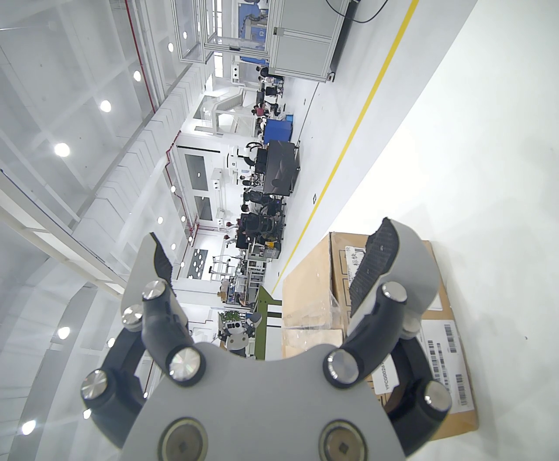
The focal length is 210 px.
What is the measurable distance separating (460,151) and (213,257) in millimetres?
6908

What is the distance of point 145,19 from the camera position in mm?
4023

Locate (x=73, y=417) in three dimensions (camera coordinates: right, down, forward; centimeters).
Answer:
(-370.1, 365.7, 332.0)

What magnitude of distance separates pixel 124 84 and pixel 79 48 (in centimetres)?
120.2

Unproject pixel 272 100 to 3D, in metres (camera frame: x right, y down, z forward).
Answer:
(-0.006, -3.366, 5.688)

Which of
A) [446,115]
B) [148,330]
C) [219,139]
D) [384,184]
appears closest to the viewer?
[148,330]

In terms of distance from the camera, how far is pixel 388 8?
1480 mm

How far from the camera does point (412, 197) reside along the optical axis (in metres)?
0.34

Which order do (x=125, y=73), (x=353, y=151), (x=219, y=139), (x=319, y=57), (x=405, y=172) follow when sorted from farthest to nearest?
(x=219, y=139), (x=125, y=73), (x=319, y=57), (x=353, y=151), (x=405, y=172)

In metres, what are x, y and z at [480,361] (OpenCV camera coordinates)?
(0.236, 0.159, 0.207)

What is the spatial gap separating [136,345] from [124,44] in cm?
644.7

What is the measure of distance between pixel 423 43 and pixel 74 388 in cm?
661.4

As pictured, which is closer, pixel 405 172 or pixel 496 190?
pixel 496 190

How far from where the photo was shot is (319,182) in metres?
2.95

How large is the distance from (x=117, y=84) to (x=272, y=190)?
411.3 centimetres

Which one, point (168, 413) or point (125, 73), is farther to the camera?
point (125, 73)

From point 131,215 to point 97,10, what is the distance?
406.1 centimetres

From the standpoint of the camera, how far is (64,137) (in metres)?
3.51

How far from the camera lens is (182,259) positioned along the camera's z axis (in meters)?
6.93

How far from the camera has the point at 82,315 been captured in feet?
12.67

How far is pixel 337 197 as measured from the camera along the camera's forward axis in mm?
2253

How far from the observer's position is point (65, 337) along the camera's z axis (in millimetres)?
3577

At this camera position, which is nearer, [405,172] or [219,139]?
[405,172]
